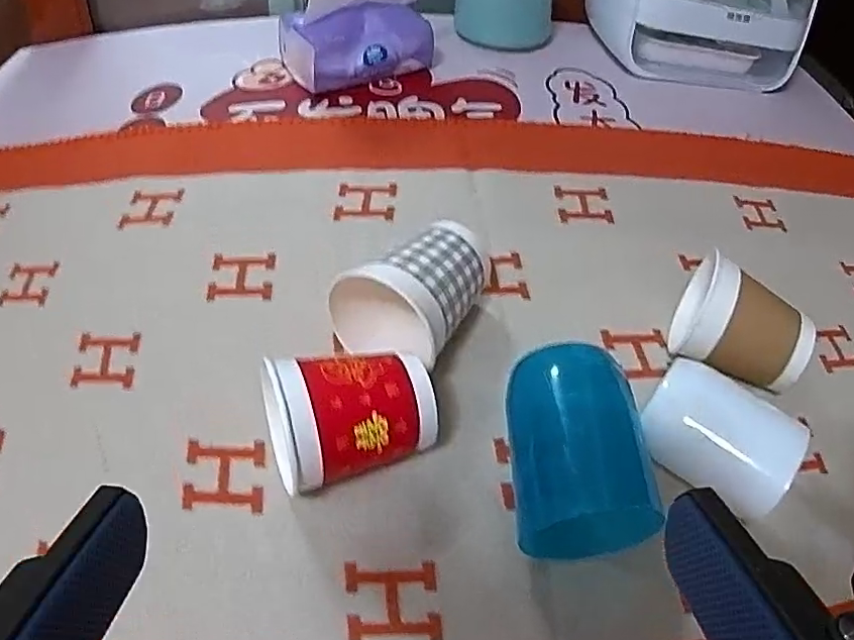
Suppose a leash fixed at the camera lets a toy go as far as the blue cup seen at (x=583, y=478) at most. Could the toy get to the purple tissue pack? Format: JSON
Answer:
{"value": "no"}
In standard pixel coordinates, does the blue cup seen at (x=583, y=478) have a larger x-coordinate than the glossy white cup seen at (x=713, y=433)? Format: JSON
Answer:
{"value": "no"}
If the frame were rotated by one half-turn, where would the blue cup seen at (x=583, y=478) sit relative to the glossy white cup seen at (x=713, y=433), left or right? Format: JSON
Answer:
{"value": "right"}
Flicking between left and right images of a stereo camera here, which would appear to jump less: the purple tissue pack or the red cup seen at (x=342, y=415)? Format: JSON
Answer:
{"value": "the purple tissue pack"}
